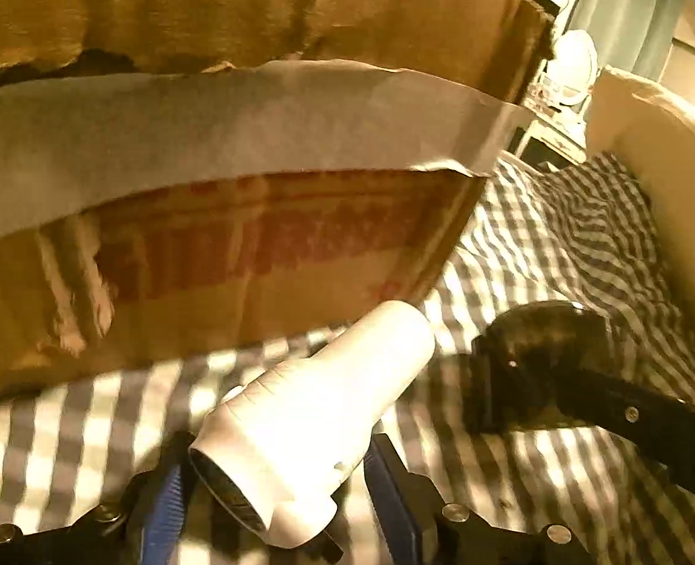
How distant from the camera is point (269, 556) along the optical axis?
0.089 metres

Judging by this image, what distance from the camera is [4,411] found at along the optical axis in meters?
0.087

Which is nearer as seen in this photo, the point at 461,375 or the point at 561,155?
the point at 461,375

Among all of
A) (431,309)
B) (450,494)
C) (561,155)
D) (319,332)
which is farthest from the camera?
(561,155)

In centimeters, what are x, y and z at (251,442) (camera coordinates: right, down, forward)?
(-2.3, 3.9, 8.3)

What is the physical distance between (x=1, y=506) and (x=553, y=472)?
0.796ft

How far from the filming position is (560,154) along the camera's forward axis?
5.387 ft

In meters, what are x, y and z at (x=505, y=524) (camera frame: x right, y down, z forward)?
(0.074, 0.098, 0.127)

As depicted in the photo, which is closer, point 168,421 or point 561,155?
point 168,421

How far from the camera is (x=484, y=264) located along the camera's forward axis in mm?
238

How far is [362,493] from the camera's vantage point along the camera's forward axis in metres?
0.117

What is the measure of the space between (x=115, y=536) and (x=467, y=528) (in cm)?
7.9

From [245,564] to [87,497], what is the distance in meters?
0.057

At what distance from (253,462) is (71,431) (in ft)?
0.240

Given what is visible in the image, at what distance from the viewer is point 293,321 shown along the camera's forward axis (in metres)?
0.148

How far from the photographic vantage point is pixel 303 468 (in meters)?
0.085

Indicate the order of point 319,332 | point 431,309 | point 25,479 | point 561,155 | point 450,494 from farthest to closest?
point 561,155 → point 431,309 → point 319,332 → point 450,494 → point 25,479

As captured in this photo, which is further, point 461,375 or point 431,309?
point 431,309

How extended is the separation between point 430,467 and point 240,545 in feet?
0.261

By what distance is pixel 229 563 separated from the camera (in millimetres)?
82

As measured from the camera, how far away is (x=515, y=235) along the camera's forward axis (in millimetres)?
291

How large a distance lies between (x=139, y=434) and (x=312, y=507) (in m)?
0.067

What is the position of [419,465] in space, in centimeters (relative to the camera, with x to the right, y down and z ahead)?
(3.1, 7.0, 13.4)
